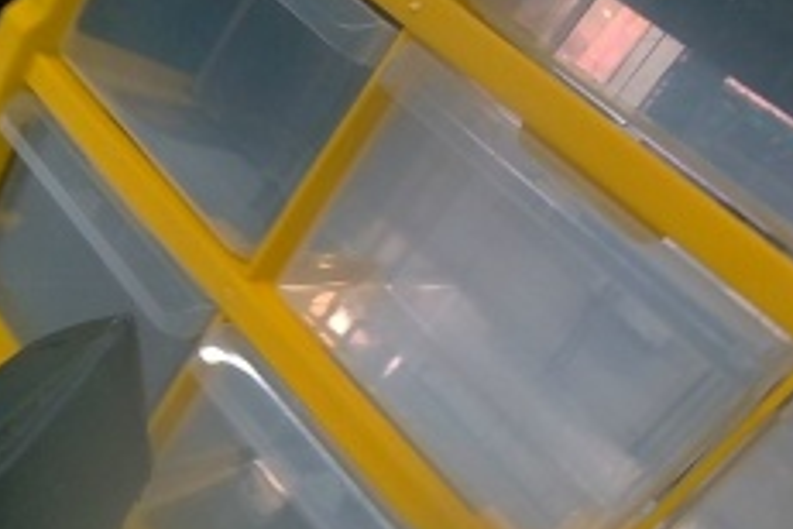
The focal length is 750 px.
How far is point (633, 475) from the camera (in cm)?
17.0
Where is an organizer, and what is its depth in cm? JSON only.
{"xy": [437, 97], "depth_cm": 18.5}
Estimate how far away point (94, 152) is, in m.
0.24
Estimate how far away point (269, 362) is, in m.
0.21
